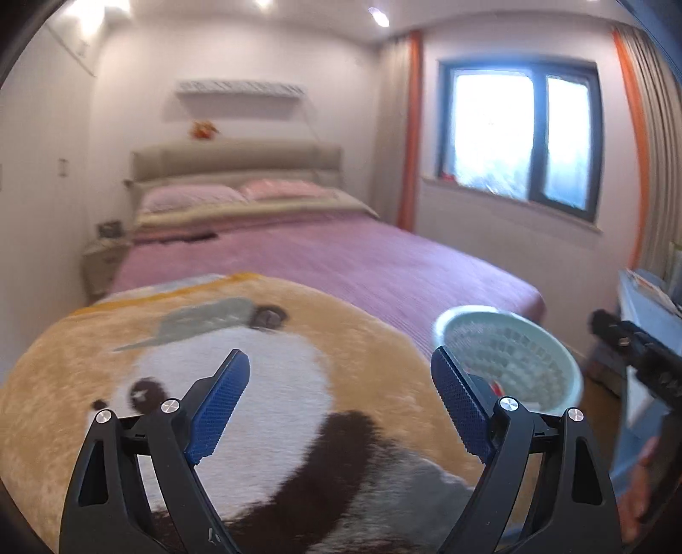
Next: the surface at (421, 415) or the surface at (404, 163), which is closer to the camera?
Answer:
the surface at (421, 415)
Compute the depth of the surface at (523, 167) in camera coordinates. [cm]
Answer:
147 cm
Could you check if the surface at (372, 138) is closer to the camera than 570 cm?
Answer:
yes
Quick one: depth of the surface at (531, 180) (cm)?
Answer:
143 cm
Work out how far the surface at (531, 180) is from the surface at (232, 272). [cm]
Answer:
199 cm
